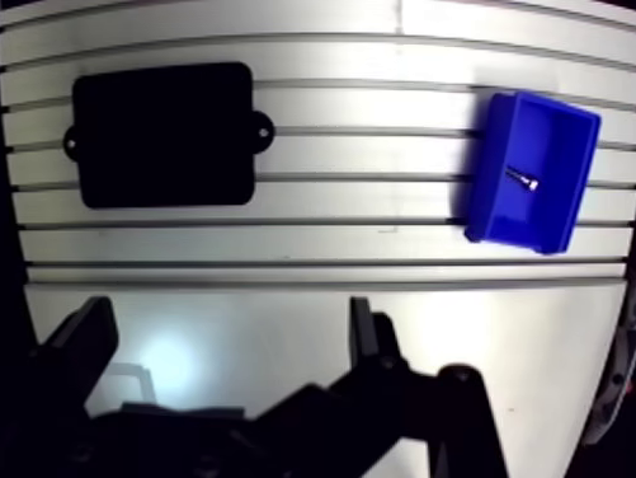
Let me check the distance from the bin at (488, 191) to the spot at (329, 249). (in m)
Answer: 0.187
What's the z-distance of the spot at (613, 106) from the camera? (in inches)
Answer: 19.5
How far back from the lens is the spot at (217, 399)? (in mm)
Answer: 606
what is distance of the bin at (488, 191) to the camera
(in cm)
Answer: 47.3
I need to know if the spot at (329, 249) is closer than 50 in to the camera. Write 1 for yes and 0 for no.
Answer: 1
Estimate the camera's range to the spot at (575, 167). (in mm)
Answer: 458
